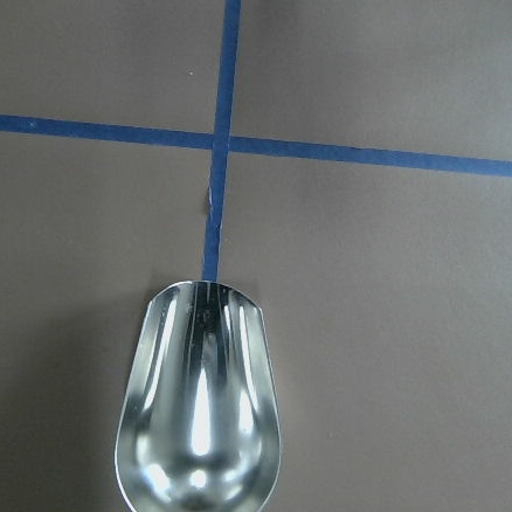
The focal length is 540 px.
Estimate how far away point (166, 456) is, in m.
0.321
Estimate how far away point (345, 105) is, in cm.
34.7
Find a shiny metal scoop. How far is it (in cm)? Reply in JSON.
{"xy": [199, 440], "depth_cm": 32.3}
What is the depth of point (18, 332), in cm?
34.0
